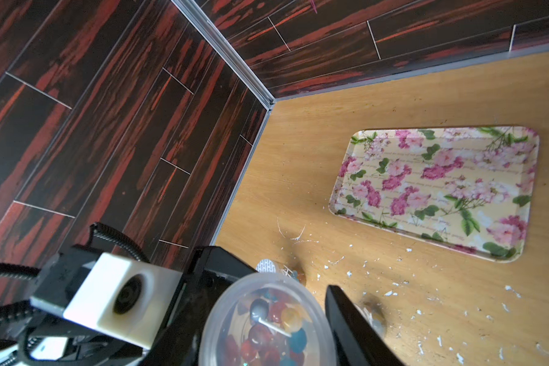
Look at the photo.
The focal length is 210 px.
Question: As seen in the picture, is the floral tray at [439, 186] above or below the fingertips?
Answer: above

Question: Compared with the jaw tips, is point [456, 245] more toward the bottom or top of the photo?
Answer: top

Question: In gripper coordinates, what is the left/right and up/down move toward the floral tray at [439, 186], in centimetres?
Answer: right by 32.1 and down by 8.8

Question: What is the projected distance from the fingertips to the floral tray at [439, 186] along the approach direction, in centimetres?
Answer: 27.3

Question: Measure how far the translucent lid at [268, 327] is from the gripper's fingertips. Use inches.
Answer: 0.4

